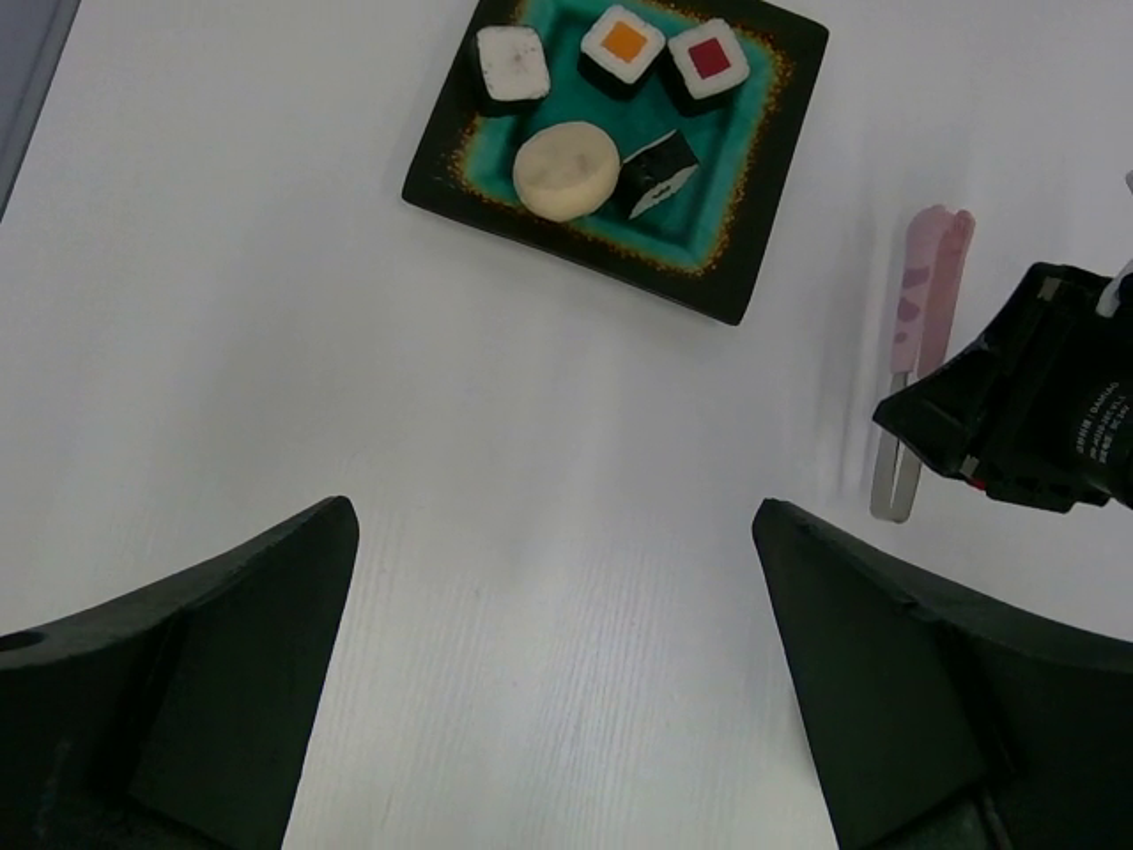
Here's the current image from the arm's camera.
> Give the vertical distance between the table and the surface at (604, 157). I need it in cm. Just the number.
5.0
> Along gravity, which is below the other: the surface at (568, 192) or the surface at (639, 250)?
surface at (639, 250)
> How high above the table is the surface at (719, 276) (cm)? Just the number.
1.9
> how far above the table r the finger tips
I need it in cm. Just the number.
24.5
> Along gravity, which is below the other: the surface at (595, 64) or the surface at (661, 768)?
surface at (661, 768)
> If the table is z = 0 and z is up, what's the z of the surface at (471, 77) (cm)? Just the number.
2.3
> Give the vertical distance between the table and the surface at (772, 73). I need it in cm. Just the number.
1.6
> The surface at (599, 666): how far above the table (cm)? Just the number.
0.0
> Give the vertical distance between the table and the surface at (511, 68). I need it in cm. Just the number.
3.6
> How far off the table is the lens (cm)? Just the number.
39.4
